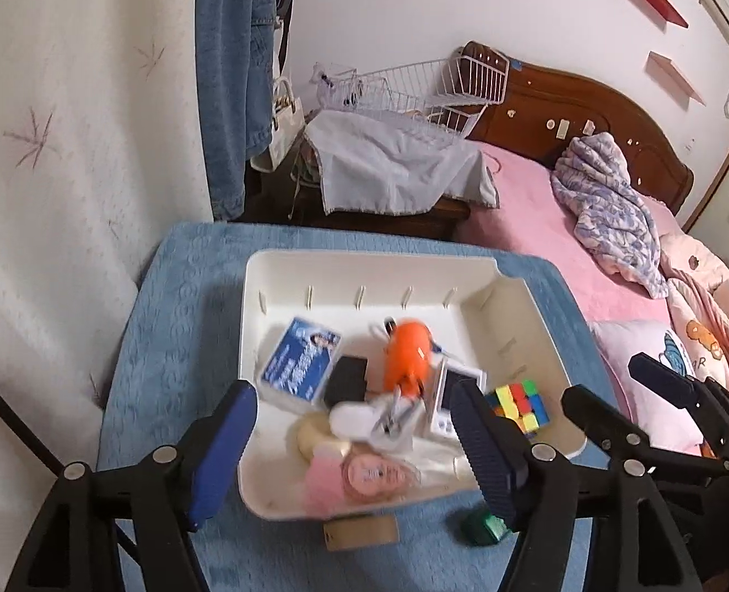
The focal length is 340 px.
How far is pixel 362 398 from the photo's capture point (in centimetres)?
31.5

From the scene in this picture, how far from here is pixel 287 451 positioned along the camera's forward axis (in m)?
0.285

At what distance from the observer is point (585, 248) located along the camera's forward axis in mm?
868

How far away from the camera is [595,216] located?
85.0 centimetres

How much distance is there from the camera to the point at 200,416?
0.286m

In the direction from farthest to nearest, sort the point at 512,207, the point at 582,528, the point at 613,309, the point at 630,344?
1. the point at 512,207
2. the point at 613,309
3. the point at 630,344
4. the point at 582,528

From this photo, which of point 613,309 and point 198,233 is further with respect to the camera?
point 613,309

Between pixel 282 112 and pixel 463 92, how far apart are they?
63.6 cm

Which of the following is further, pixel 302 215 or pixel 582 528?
pixel 302 215

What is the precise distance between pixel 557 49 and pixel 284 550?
5.159 feet

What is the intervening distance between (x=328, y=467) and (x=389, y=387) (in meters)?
0.100

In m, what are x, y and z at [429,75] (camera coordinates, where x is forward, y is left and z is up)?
(0.998, -0.237, 0.779)

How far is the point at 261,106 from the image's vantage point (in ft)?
1.913

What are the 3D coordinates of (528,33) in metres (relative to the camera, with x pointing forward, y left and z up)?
(0.849, -0.613, 0.959)

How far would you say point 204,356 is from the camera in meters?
0.325

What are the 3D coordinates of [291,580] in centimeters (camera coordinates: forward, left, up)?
(20.8, 6.0, -24.3)

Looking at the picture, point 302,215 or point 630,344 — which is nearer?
point 630,344

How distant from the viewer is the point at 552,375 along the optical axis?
31.3 centimetres

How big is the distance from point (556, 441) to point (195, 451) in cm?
34.2

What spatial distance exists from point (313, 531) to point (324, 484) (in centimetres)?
4.7

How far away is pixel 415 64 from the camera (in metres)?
0.961

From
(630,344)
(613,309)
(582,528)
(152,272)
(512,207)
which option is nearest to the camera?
(582,528)

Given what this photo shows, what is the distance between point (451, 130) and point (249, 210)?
0.712 m
